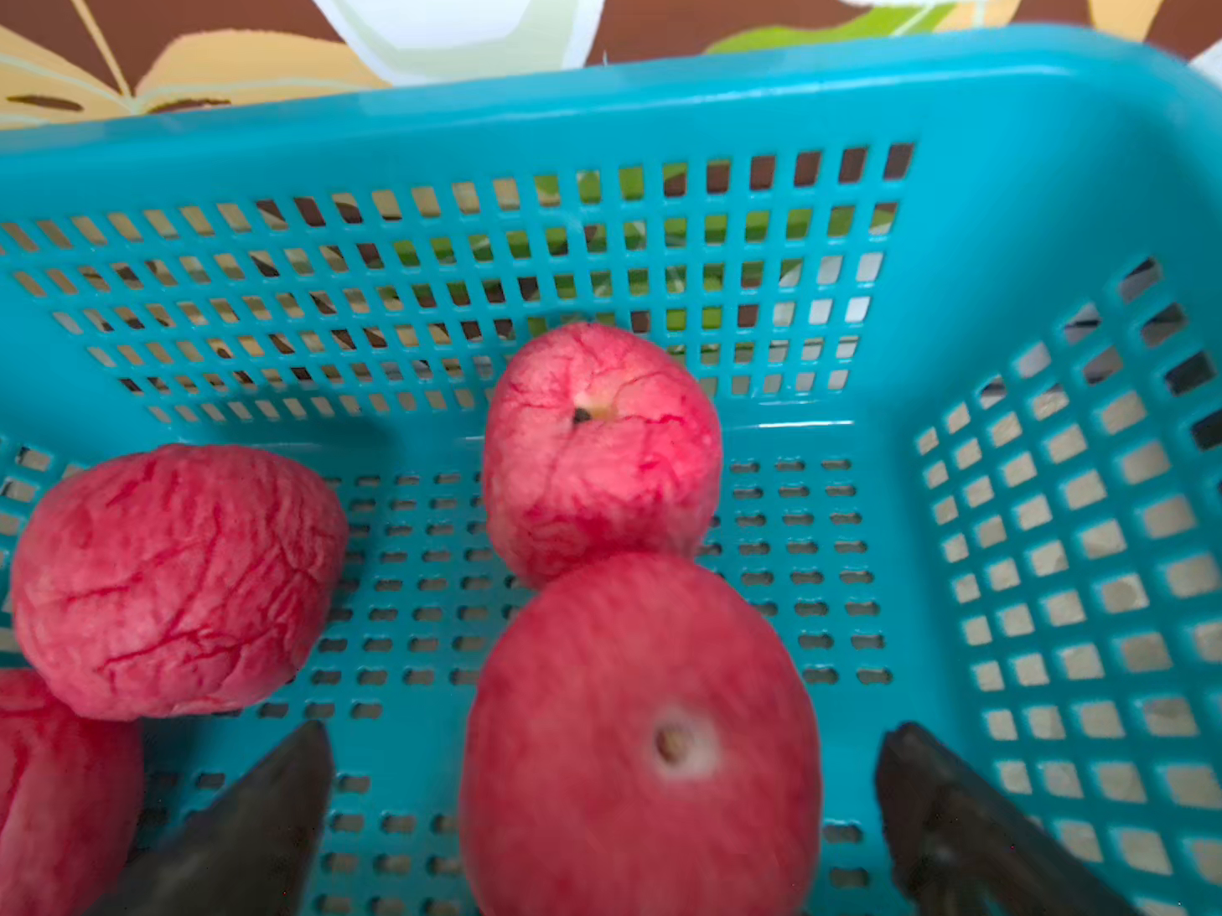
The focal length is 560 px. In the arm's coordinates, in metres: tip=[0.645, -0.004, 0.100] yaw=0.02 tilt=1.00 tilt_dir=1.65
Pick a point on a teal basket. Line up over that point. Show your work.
Teal basket: at (417, 116)
Where the gripper would land: (610, 757)
Gap right in the picture: about -0.041 m
Gap up in the picture: about 0.123 m
Picture right, in the arm's axes = (cos(yaw), sin(yaw)) = (cos(0.02), sin(0.02)) = (1.000, 0.020)
Picture up, in the arm's axes = (-sin(yaw), cos(yaw)) = (-0.020, 1.000)
Move = gap right * picture right + gap up * picture up = -0.041 * (1.000, 0.020) + 0.123 * (-0.020, 1.000) = (-0.043, 0.122) m
Target = tip + move = (0.645, -0.004) + (-0.043, 0.122) = (0.602, 0.118) m
Distance to move = sqrt((-0.043)^2 + 0.122^2) = 0.129 m
Lined up to begin with (within 0.02 m)? 0.129 >= 0.02, so no
